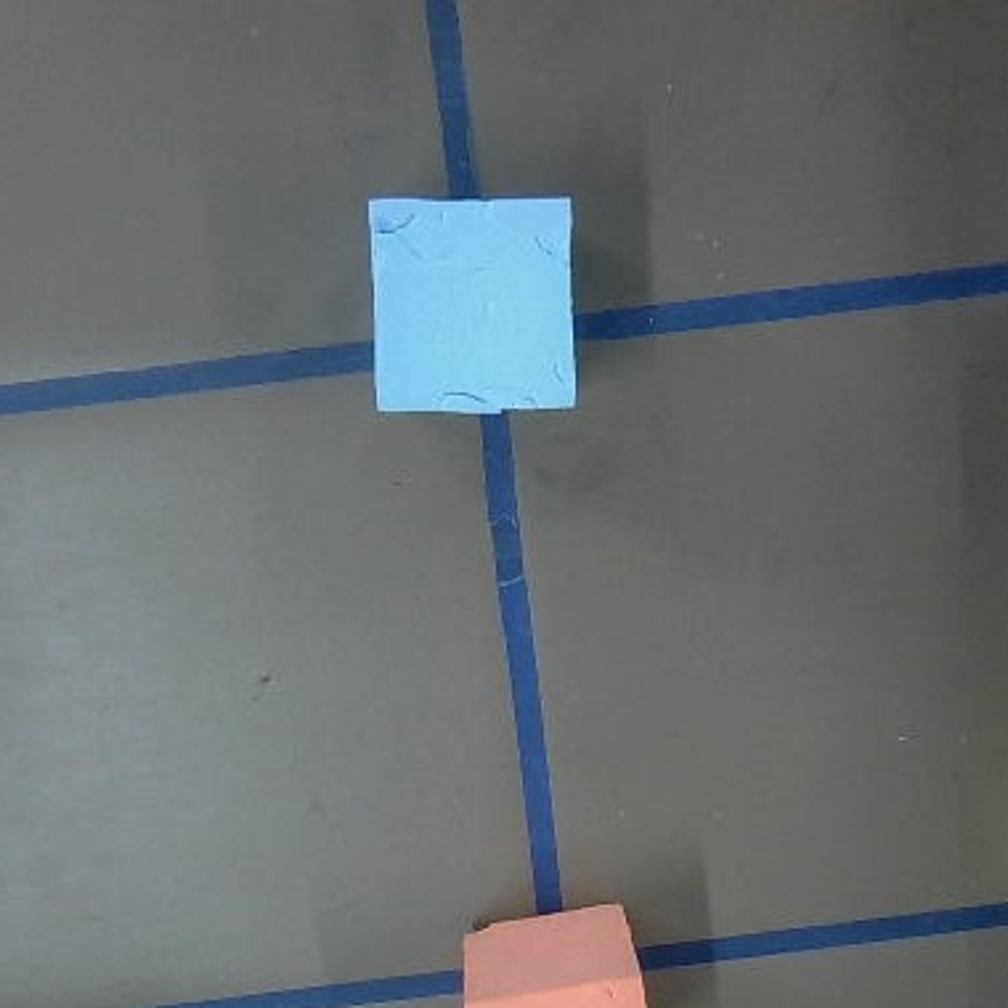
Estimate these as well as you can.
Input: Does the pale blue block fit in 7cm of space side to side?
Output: yep
